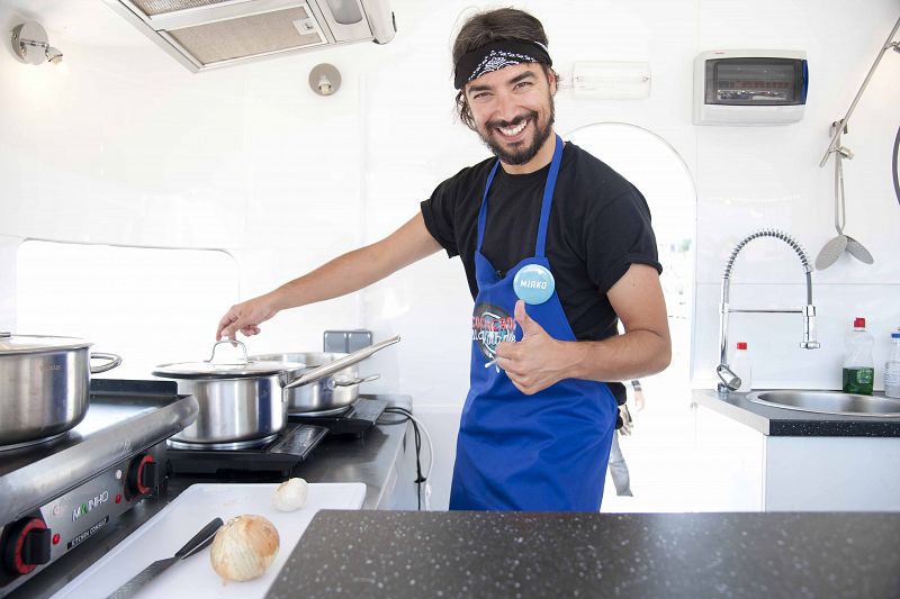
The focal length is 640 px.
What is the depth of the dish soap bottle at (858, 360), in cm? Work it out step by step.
Edge pixels: (858, 316), (858, 394)
Actual span: about 26.6 cm
Span in the image = 394 - 316 = 78 px
Depth = focal length * actual span / span in the image = 640 * 26.6 / 78 = 218.3 cm
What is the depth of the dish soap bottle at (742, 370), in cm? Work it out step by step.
Edge pixels: (740, 341), (741, 392)
Actual span: about 17.5 cm
Span in the image = sqrt((741 - 740)^2 + (392 - 341)^2) = 51 px
Depth = focal length * actual span / span in the image = 640 * 17.5 / 51 = 219.6 cm
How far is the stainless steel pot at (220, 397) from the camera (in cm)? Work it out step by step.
Edge pixels: (154, 368), (300, 368)
Actual span: about 28.6 cm
Span in the image = 300 - 154 = 146 px
Depth = focal length * actual span / span in the image = 640 * 28.6 / 146 = 125.4 cm
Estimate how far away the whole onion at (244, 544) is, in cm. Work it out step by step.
Edge pixels: (209, 548), (279, 548)
Actual span: about 8.5 cm
Span in the image = 279 - 209 = 70 px
Depth = focal length * actual span / span in the image = 640 * 8.5 / 70 = 77.7 cm
